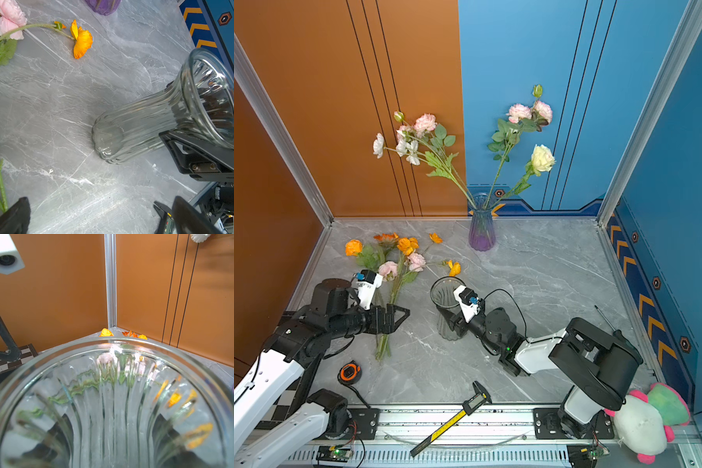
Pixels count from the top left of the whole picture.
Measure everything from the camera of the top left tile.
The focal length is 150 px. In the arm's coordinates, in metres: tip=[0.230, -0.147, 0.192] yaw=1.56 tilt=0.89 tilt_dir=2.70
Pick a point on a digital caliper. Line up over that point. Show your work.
Digital caliper: pixel (166, 229)
Where the gripper would land: (50, 186)
Gap right in the image ≈ 0.253 m
Gap up in the image ≈ -0.090 m
Image right, in the arm's axes = (cos(yaw), sin(yaw)) = (cos(1.56), sin(1.56)) = (0.011, 1.000)
Image up, in the arm's axes = (-sin(yaw), cos(yaw)) = (-1.000, 0.011)
Move = gap right × image right + gap up × image up = 0.253 × (0.011, 1.000) + (-0.090) × (-1.000, 0.011) = (0.093, 0.252) m
Goal = tip + move = (0.230, -0.147) + (0.093, 0.252) = (0.323, 0.105) m
Length of the move = √(0.093² + 0.252²) = 0.269 m
Lined up before the move (within 0.02 m)? 0.269 ≥ 0.02, so no
